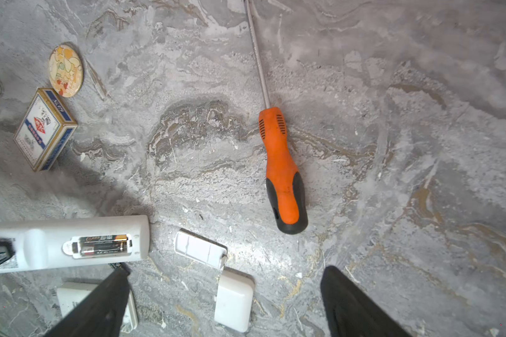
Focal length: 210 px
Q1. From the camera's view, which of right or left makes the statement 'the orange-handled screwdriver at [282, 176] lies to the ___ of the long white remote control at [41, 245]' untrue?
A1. Left.

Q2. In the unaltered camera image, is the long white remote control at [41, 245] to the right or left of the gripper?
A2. Left.

